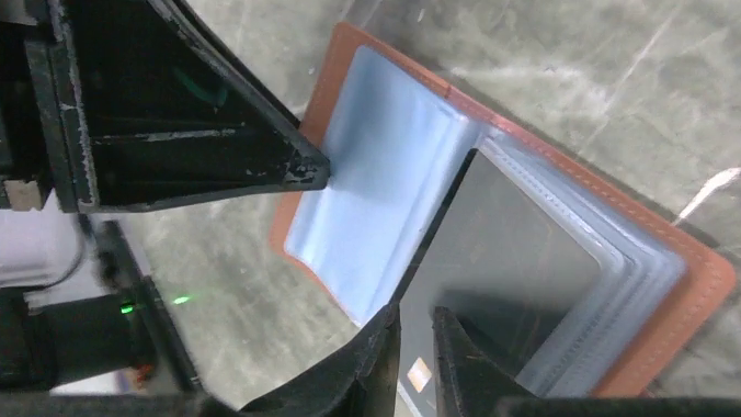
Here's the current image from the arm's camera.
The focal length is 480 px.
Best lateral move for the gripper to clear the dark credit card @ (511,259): left.
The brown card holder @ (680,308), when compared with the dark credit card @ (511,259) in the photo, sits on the right.
